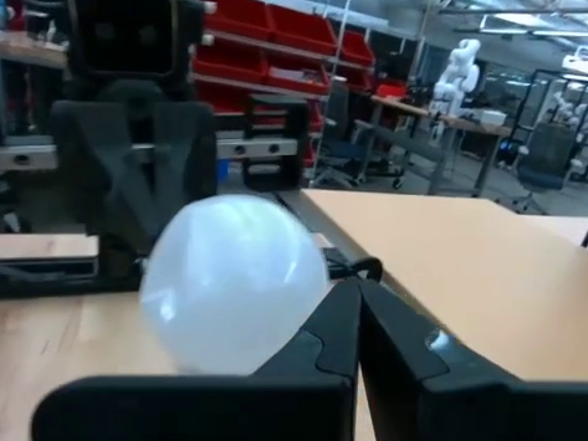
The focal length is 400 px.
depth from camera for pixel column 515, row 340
0.59 metres.
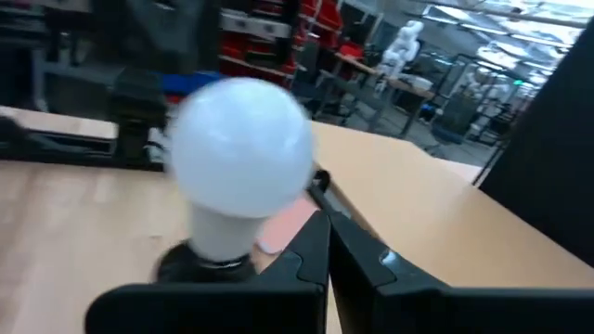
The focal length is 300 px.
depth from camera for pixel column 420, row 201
0.83 metres.
